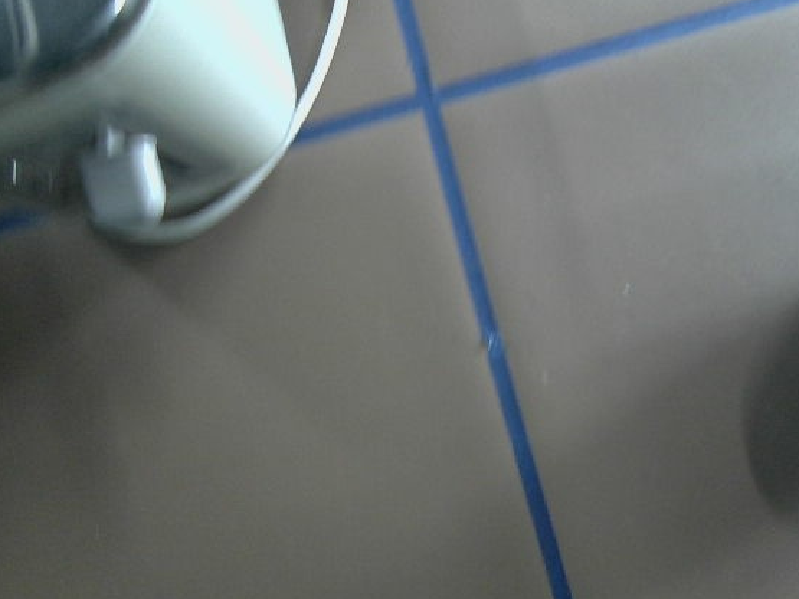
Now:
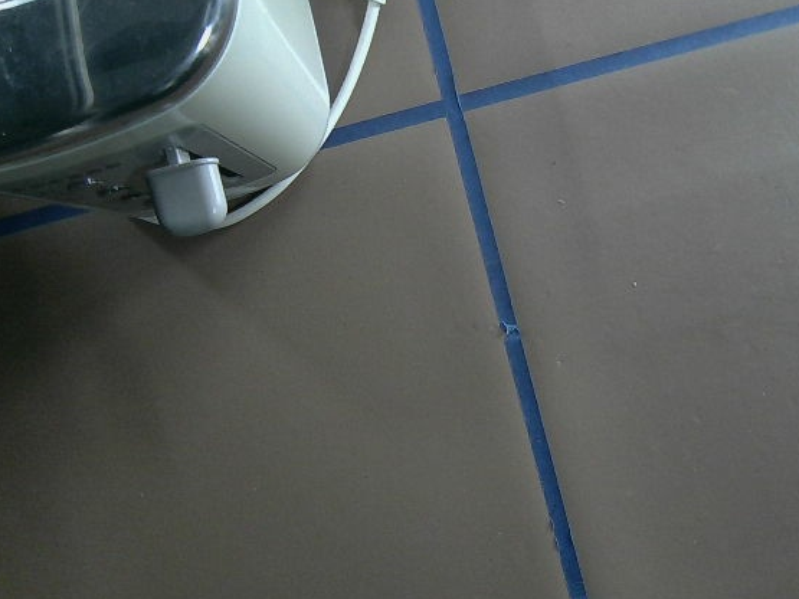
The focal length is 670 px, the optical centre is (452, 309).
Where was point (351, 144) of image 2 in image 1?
[324, 144]
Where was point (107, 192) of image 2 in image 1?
[39, 181]
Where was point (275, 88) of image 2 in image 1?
[222, 66]
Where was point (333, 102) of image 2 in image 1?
[300, 97]
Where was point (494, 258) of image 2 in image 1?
[475, 261]
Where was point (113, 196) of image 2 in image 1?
[48, 187]
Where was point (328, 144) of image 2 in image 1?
[299, 143]
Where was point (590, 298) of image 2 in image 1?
[580, 303]
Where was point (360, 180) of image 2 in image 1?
[330, 180]
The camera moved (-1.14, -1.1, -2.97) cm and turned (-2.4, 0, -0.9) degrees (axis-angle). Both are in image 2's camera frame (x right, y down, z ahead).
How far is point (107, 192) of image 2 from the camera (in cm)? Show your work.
Same point in image 1: (39, 181)
Lens distortion: small
With the camera's turn undone = (39, 181) rotated by (2.4, 0, 0.9) degrees = (38, 145)
Parallax in x = 38 - 107 = -69 px
Pixels from centre = 38 - 452 = -414 px
Depth = (focal length * move right - pixels from centre * move ahead) / parallax = (670 * (-1.14) - (-414) * (-2.97)) / (-69) = (-763.8 - 1229.58) / (-69) = -1993.38 / (-69) = 28.9 cm
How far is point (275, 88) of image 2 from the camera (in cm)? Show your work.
Same point in image 1: (222, 66)
Lens distortion: small
With the camera's turn undone = (222, 66) rotated by (2.4, 0, 0.9) degrees = (222, 30)
Parallax in y = 30 - 88 = -58 px
Pixels from centre = 30 - 309 = -279 px
Depth = (focal length * move down - pixels from centre * move ahead) / parallax = (670 * (-1.1) - (-279) * (-2.97)) / (-58) = (-737 - 828.63) / (-58) = -1565.63 / (-58) = 27.0 cm
